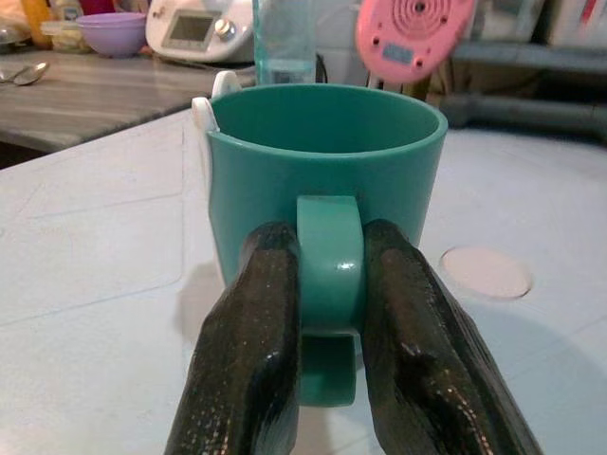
Please report the distance between the lens and the spot at (433, 34). A rough figure will do.

46 centimetres

Quick sanity check: the spot at (311, 376) more than 4 centimetres out from the camera?

yep

camera-to-spot at (44, 77) minus camera-to-spot at (515, 279)? A rough figure will do.

46 centimetres

So how much further back is the spot at (507, 26) than the spot at (574, 381), then? A rough figure will do.

32 centimetres

At what distance from the camera does the spot at (521, 42) appear? A rough figure will do.

48 centimetres

